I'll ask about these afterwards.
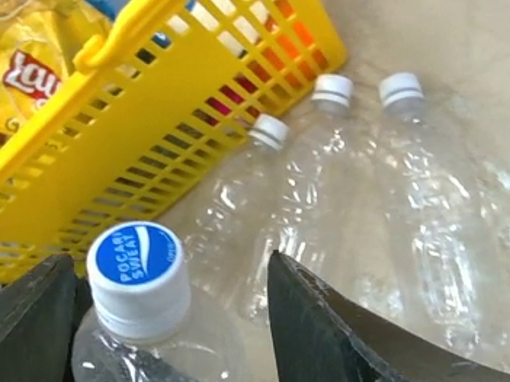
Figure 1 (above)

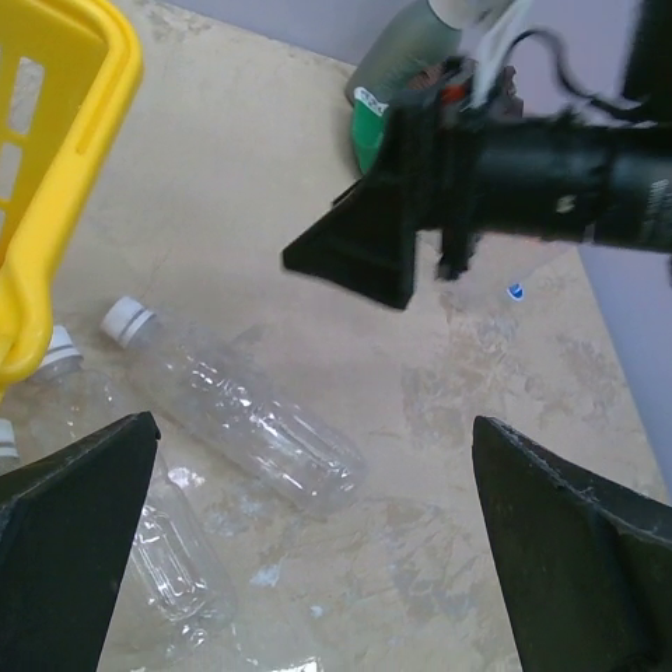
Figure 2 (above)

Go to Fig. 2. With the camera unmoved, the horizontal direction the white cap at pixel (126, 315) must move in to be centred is right.
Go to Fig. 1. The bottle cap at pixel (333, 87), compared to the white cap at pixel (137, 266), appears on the right side in the image.
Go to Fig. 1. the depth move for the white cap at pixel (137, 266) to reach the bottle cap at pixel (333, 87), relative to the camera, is farther
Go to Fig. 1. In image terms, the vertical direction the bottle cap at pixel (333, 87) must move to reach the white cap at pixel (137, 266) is down.
